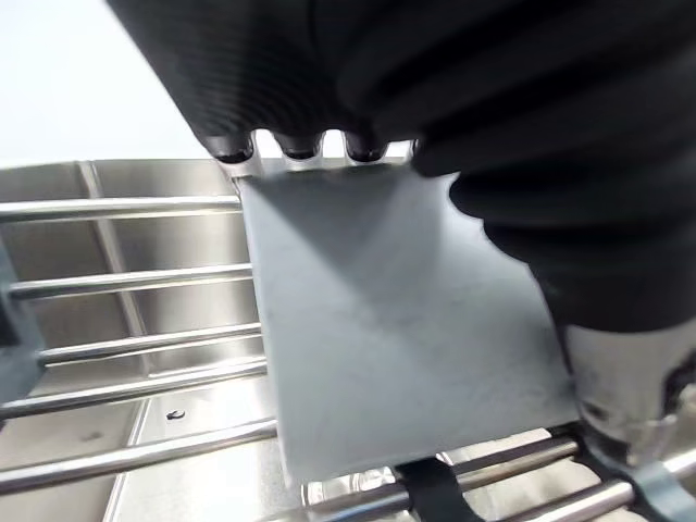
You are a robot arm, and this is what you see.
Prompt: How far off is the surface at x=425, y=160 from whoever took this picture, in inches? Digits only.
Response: 2.5

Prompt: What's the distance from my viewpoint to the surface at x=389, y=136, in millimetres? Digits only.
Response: 65

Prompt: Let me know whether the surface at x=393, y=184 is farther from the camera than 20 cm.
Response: no

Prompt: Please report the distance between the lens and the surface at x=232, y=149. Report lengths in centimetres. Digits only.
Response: 8.8

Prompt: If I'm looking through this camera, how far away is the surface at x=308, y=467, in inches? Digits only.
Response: 3.3

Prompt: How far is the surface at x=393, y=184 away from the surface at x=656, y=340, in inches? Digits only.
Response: 2.8

